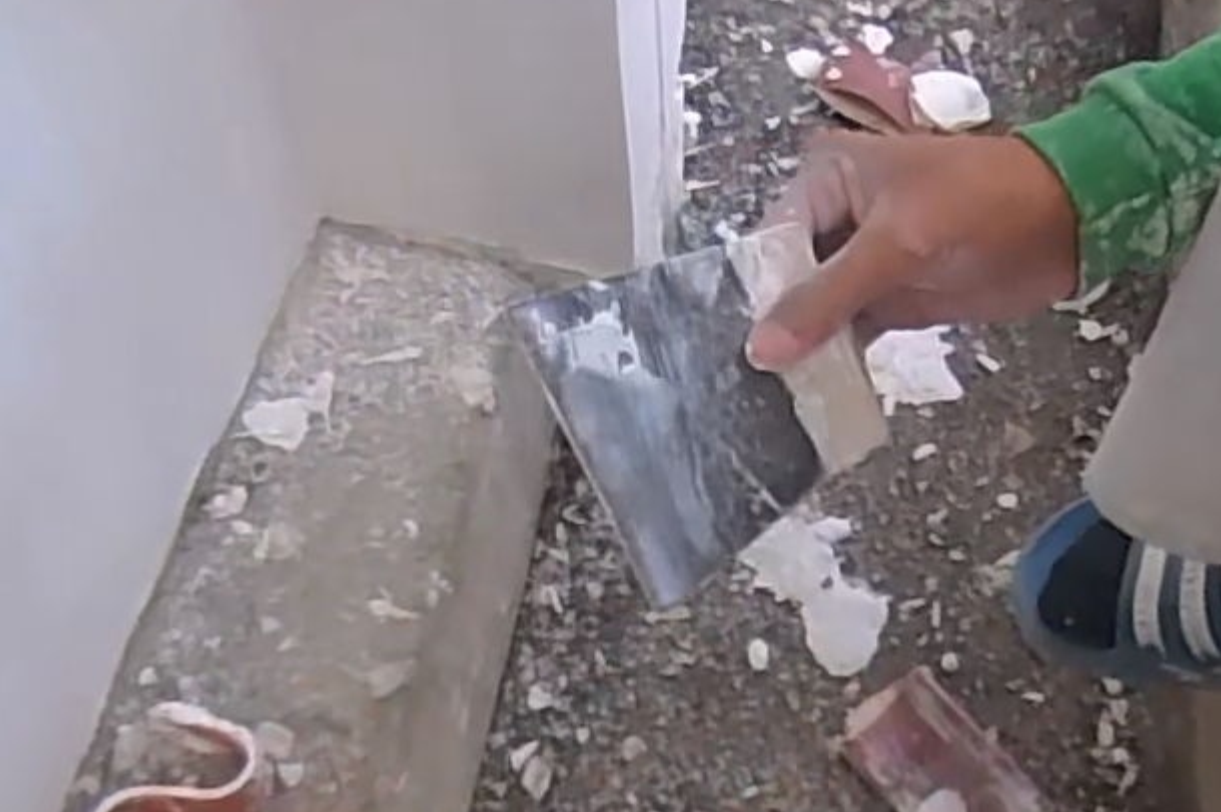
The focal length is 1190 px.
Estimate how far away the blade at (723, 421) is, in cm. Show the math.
Edge pixels: (550, 293), (690, 600)
Real size ≈ 11.1 cm
Size in the image = sqrt((690 - 550)^2 + (600 - 293)^2) = 337 px
Depth = focal length * real size / size in the image = 1190 * 11.1 / 337 = 39.2 cm
